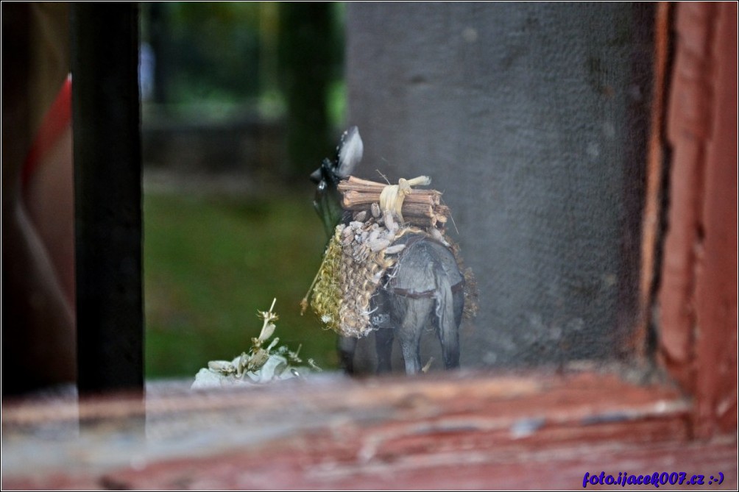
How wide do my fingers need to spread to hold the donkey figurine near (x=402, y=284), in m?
0.070 metres or so.
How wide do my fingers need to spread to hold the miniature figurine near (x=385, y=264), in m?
0.077 metres or so.
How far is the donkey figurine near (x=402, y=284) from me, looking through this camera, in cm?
Maybe 56.8 centimetres.
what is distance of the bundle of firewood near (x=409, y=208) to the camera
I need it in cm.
57.1 centimetres.
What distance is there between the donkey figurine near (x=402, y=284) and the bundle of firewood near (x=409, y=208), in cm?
It's about 3.8 centimetres.
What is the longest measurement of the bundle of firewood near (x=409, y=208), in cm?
5.7 centimetres or so.
